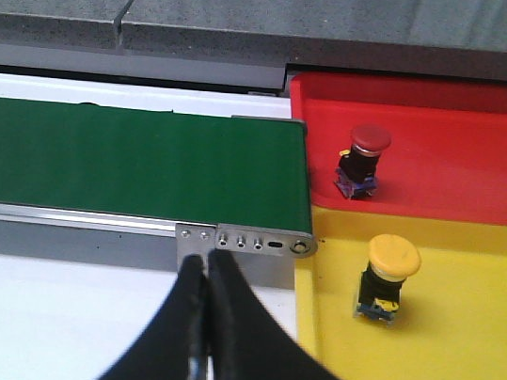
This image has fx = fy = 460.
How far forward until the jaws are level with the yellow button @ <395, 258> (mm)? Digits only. 198
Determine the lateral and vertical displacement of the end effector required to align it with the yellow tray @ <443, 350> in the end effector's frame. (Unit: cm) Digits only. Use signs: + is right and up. [18.3, -19.4]
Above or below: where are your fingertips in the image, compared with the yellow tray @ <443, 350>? Above
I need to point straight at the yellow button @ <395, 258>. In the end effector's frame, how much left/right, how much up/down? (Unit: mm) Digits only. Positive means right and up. [136, -114]
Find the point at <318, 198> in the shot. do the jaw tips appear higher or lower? Lower
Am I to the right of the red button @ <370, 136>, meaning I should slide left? No
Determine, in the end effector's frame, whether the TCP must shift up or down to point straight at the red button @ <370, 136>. down
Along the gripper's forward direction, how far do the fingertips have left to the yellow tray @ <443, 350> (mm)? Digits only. 194
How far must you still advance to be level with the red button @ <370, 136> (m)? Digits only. 0.329
